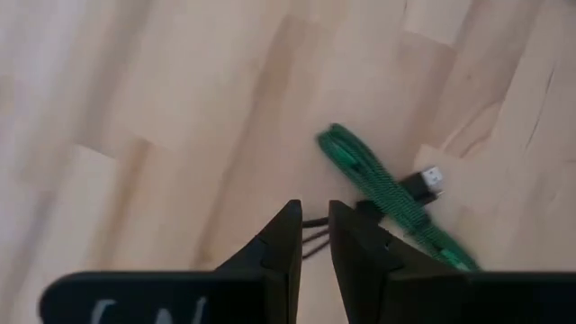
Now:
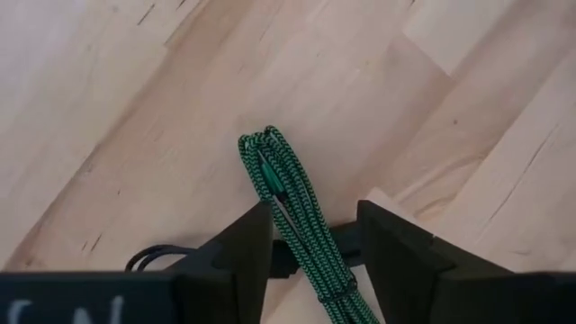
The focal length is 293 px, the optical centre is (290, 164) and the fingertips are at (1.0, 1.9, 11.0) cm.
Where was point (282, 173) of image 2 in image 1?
[352, 150]
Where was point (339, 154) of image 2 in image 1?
[388, 126]
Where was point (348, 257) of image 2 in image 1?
[420, 199]
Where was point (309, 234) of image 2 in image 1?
[384, 190]
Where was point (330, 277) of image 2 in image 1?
[411, 216]
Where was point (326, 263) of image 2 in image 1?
[404, 207]
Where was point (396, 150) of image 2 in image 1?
[429, 112]
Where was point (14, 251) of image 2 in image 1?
[194, 252]
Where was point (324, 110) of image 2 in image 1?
[366, 98]
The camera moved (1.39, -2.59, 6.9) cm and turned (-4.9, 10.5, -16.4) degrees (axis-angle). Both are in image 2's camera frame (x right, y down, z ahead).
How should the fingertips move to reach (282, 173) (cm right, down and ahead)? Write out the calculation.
In image 1: (352, 150)
Lens distortion: small
With the camera's turn undone = (352, 150) rotated by (4.9, -10.5, 16.4) degrees = (303, 136)
Disparity in y = 136 - 173 = -37 px
Pixels from centre = 136 - 164 = -28 px
Depth = (focal length * move down - pixels from centre * move ahead) / disparity = (293 * (-2.59) - (-28) * 6.9) / (-37) = (-758.87 - (-193.2)) / (-37) = -565.67 / (-37) = 15.3 cm
Right of the camera = (x - centre x) * depth / focal length = (282 - 290) * 15.3 / 293 = -0.4 cm
Down from the camera = (y - centre y) * depth / focal length = (173 - 164) * 15.3 / 293 = 0.5 cm
From the fingertips = (right, down, depth) - fingertips = (-0.4, 0.5, 15.3) - (1.0, 1.9, 11.0) = (-1.4, -1.4, 4.3) cm
Would closing now pinch that exact spot? no
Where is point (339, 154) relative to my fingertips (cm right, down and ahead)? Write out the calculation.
In image 1: (388, 126)
Lens distortion: small
With the camera's turn undone = (388, 126) rotated by (4.9, -10.5, 16.4) degrees = (342, 124)
Disparity in y = 124 - 154 = -30 px
Pixels from centre = 124 - 164 = -40 px
Depth = (focal length * move down - pixels from centre * move ahead) / disparity = (293 * (-2.59) - (-40) * 6.9) / (-30) = (-758.87 - (-276)) / (-30) = -482.87 / (-30) = 16.1 cm
Right of the camera = (x - centre x) * depth / focal length = (339 - 290) * 16.1 / 293 = 2.7 cm
Down from the camera = (y - centre y) * depth / focal length = (154 - 164) * 16.1 / 293 = -0.5 cm
From the fingertips = (right, down, depth) - fingertips = (2.7, -0.5, 16.1) - (1.0, 1.9, 11.0) = (1.7, -2.4, 5.1) cm
Would closing now pinch that exact spot? no
